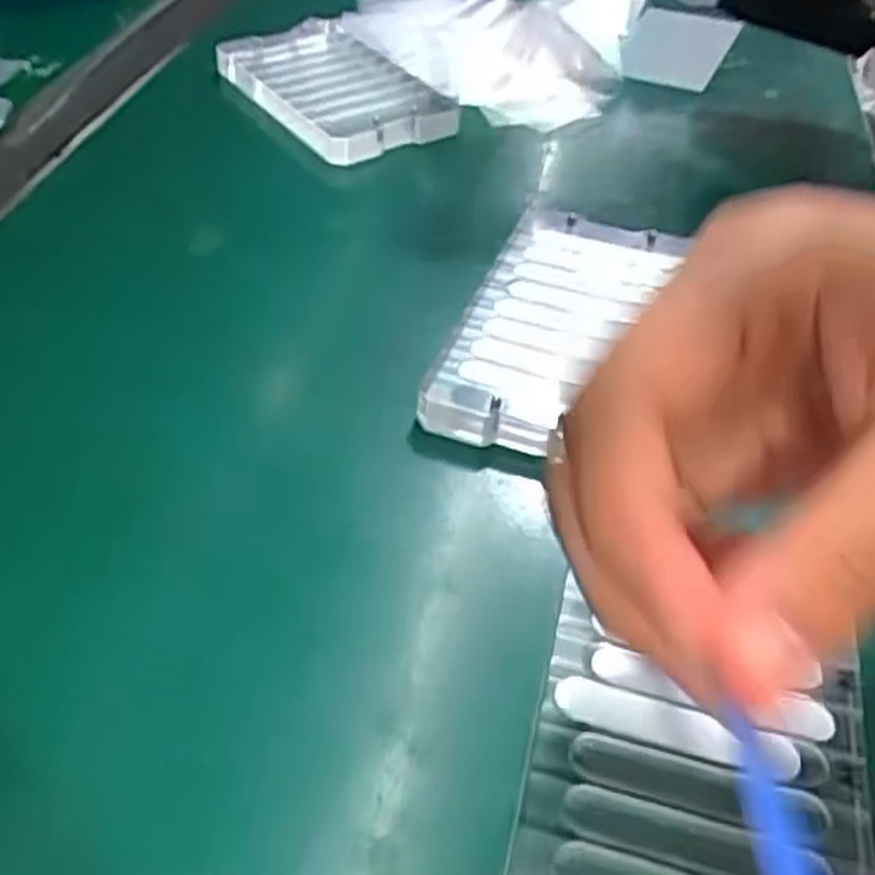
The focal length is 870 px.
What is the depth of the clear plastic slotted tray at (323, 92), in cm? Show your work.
Endpoints: (216, 49), (457, 130)
True size ≈ 12.5 cm
Size in pixels = √((457 − 216)² + (130 − 49)²) = 254 px
Distance = focal length × true size / size in pixels = 870 × 12.5 / 254 = 42.8 cm
